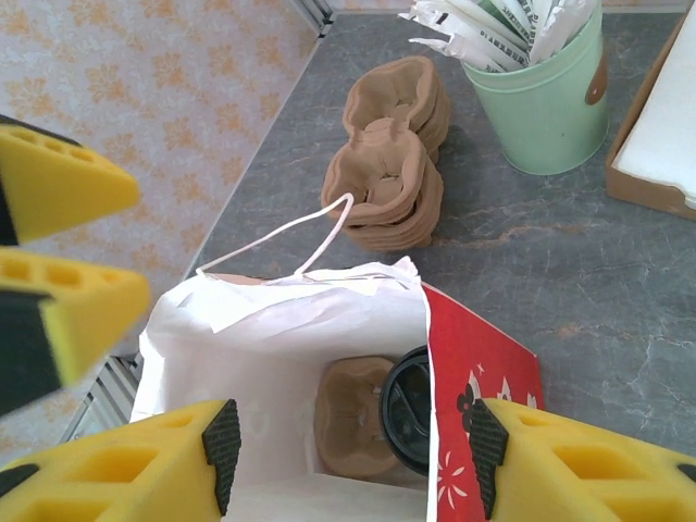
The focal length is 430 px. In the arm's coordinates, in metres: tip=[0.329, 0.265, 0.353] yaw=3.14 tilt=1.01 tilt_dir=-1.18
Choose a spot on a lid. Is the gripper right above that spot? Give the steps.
Lid: at (408, 411)
Going straight down, the gripper lands at: (564, 444)
Gap right in the image ≈ -0.083 m
Gap up in the image ≈ 0.022 m
Image right, in the arm's axes = (cos(yaw), sin(yaw)) = (cos(3.14), sin(3.14)) = (-1.000, 0.002)
Image up, in the arm's axes = (-sin(yaw), cos(yaw)) = (-0.002, -1.000)
Move = gap right × image right + gap up × image up = -0.083 × (-1.000, 0.002) + 0.022 × (-0.002, -1.000) = (0.083, -0.022) m
Target = tip + move = (0.329, 0.265) + (0.083, -0.022) = (0.412, 0.243) m
Length of the move = √(0.083² + (-0.022)²) = 0.086 m
Lined up (within 0.02 m)? 0.086 ≥ 0.02, so no
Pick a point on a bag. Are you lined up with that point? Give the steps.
Bag: at (272, 348)
Going straight down, the gripper lands at: (564, 444)
Gap right in the image ≈ -0.192 m
Gap up in the image ≈ 0.076 m
Image right, in the arm's axes = (cos(yaw), sin(yaw)) = (cos(3.14), sin(3.14)) = (-1.000, 0.002)
Image up, in the arm's axes = (-sin(yaw), cos(yaw)) = (-0.002, -1.000)
Move = gap right × image right + gap up × image up = -0.192 × (-1.000, 0.002) + 0.076 × (-0.002, -1.000) = (0.192, -0.076) m
Target = tip + move = (0.329, 0.265) + (0.192, -0.076) = (0.521, 0.189) m
Length of the move = √(0.192² + (-0.076)²) = 0.206 m
Lined up (within 0.02 m)? 0.206 ≥ 0.02, so no
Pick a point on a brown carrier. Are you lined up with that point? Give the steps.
Brown carrier: at (353, 419)
Going straight down, the gripper lands at: (564, 444)
Gap right in the image ≈ -0.184 m
Gap up in the image ≈ 0.027 m
Image right, in the arm's axes = (cos(yaw), sin(yaw)) = (cos(3.14), sin(3.14)) = (-1.000, 0.002)
Image up, in the arm's axes = (-sin(yaw), cos(yaw)) = (-0.002, -1.000)
Move = gap right × image right + gap up × image up = -0.184 × (-1.000, 0.002) + 0.027 × (-0.002, -1.000) = (0.184, -0.027) m
Target = tip + move = (0.329, 0.265) + (0.184, -0.027) = (0.513, 0.238) m
Length of the move = √(0.184² + (-0.027)²) = 0.186 m
Lined up (within 0.02 m)? 0.186 ≥ 0.02, so no
